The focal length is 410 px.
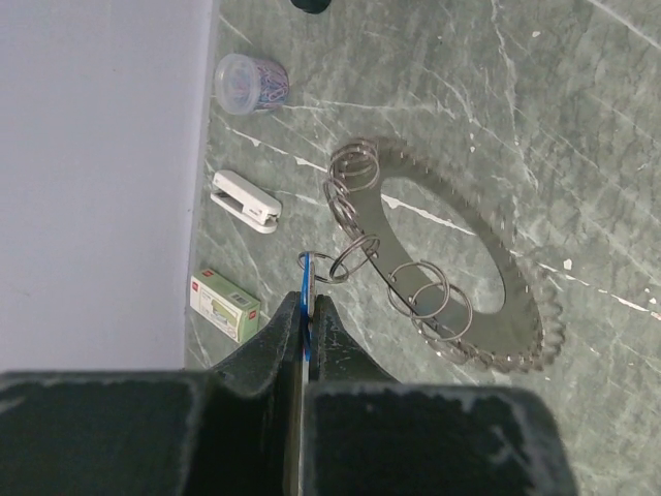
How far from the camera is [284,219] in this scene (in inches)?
19.44

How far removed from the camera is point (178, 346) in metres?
0.73

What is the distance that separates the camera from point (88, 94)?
43.8 cm

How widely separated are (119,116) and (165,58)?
0.09m

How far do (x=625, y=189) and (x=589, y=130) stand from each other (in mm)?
50

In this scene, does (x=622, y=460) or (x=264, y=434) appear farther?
(x=622, y=460)

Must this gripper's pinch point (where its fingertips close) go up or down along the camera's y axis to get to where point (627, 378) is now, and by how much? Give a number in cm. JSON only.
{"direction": "down", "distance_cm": 8.2}

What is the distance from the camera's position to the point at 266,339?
0.10 m

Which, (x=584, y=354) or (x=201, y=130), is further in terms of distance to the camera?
(x=201, y=130)

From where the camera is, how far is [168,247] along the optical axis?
61.8 cm

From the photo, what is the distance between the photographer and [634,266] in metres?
0.30

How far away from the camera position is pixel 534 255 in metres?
0.34

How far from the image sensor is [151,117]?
508 millimetres

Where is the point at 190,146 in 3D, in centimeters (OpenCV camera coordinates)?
(-19.6, -14.7, 56.7)

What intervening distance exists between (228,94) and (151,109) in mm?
138

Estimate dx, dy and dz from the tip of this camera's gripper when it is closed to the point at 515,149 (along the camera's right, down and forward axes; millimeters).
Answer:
(149, -101, 176)

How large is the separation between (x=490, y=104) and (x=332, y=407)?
0.35 m

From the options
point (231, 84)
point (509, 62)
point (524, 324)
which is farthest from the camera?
point (231, 84)

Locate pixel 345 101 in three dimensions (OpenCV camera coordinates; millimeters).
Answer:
(16, -150, 406)

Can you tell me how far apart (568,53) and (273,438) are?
334mm

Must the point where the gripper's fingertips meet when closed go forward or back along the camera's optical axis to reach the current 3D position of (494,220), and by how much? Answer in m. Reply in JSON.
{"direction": "forward", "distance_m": 0.199}

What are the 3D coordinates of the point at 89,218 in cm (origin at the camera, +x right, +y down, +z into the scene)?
(-29.8, -4.0, 49.8)

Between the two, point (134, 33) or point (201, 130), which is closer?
point (134, 33)

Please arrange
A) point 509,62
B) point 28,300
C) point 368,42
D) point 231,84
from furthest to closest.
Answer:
point 28,300
point 231,84
point 368,42
point 509,62

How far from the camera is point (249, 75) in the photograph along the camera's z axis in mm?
411

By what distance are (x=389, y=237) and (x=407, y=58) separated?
167mm

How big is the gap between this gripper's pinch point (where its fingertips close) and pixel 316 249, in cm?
32.6
